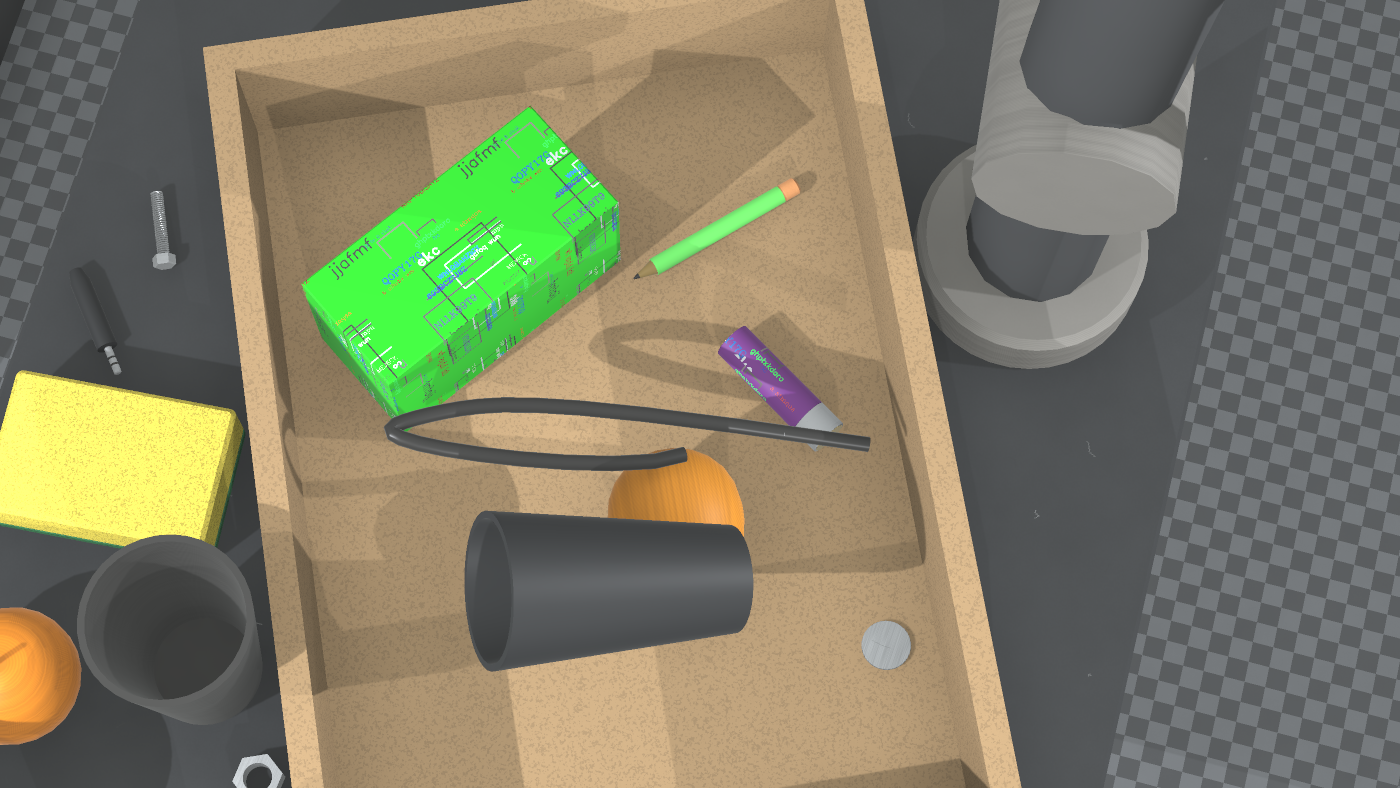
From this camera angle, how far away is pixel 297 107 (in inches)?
49.65

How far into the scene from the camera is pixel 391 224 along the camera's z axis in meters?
1.185

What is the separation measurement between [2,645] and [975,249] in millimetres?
463

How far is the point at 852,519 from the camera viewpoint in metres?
1.228

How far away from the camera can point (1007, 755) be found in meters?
1.124

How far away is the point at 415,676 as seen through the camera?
3.948 ft

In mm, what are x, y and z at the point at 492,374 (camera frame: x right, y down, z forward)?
(-96, -9, 1246)

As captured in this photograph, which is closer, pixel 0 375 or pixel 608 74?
pixel 608 74

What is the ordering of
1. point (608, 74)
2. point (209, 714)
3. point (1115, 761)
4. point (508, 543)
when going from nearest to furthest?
point (508, 543) → point (209, 714) → point (608, 74) → point (1115, 761)

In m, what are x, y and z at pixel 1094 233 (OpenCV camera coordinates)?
(0.162, -0.066, 1.100)

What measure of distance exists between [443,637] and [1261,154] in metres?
0.982

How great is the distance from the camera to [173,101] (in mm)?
1287

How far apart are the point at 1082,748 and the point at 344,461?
0.359m

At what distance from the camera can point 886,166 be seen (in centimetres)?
120.2

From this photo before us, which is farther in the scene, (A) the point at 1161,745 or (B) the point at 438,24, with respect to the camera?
(A) the point at 1161,745

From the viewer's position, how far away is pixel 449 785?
1189 mm

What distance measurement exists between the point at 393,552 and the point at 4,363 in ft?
2.605
